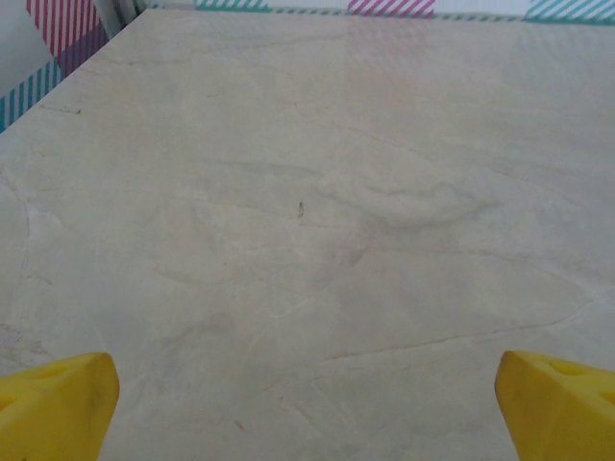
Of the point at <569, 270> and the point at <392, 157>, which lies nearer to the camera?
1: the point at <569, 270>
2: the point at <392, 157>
1
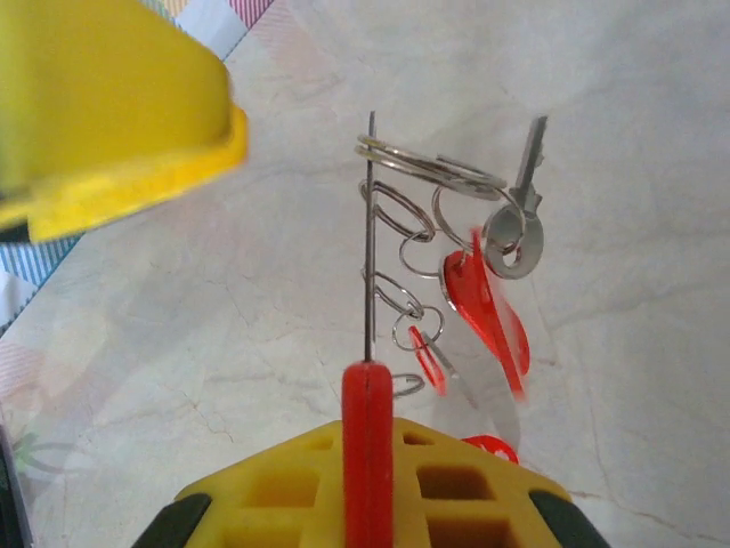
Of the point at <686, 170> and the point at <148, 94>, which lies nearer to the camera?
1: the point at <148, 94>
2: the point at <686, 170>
1
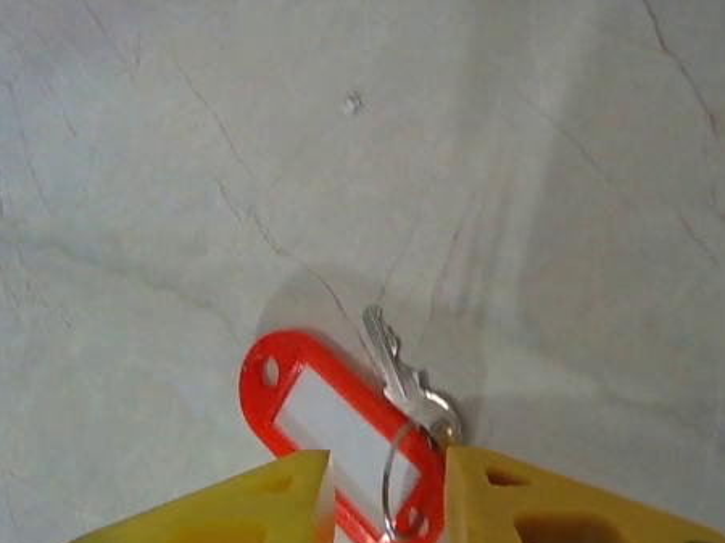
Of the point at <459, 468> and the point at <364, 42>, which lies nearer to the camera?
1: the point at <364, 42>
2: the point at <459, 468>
2
